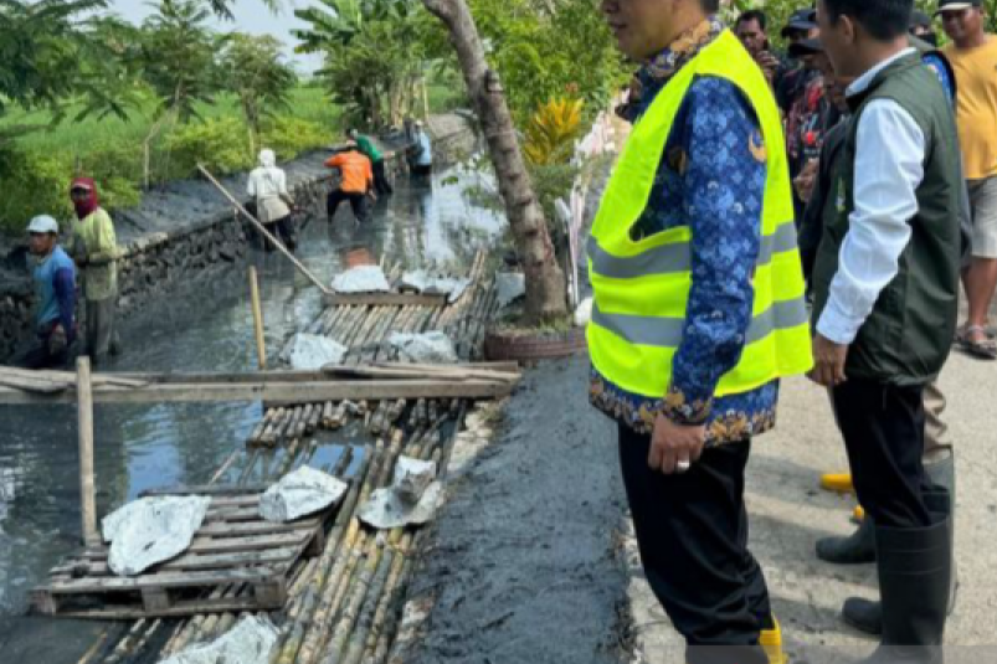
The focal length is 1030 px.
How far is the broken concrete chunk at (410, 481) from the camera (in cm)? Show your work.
Opposite edges: (406, 455), (406, 502)
Physical span ≈ 23.5 cm
Apparent span = 502 − 455 = 47 px
Depth = focal length × physical span ÷ apparent span = 1030 × 23.5 ÷ 47 = 515.0 cm
